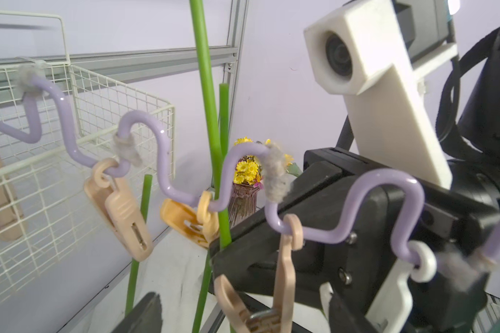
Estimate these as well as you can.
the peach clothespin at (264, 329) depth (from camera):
4 inches
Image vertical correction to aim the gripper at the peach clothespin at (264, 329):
down
